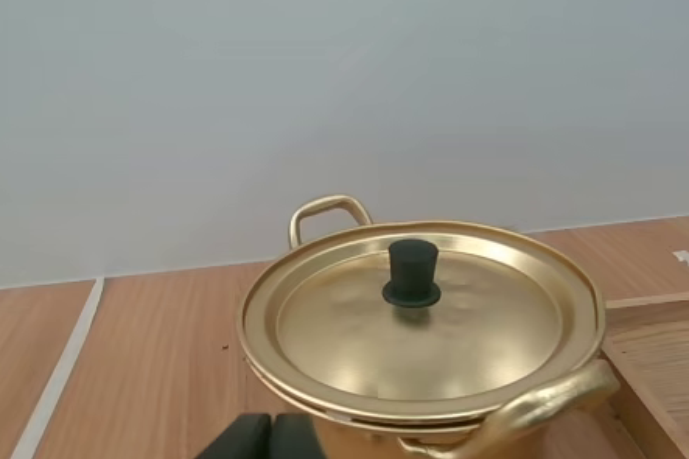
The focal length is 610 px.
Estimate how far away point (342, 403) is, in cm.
23.2
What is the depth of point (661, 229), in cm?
49.1
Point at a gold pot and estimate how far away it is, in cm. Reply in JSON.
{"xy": [433, 341], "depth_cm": 25.8}
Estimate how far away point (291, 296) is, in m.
0.311
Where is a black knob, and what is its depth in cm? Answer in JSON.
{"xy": [409, 287], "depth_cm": 27.5}
